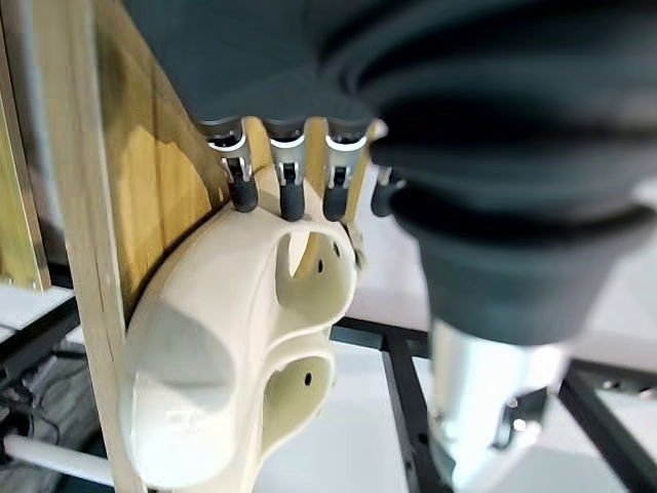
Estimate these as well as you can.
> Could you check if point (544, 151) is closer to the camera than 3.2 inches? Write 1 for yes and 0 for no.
1
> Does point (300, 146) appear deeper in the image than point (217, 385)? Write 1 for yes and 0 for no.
1
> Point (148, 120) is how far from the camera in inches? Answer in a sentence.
I'd estimate 3.7 inches.
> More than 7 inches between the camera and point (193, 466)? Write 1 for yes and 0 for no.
0
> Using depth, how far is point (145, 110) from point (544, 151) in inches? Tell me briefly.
About 3.9 inches apart.
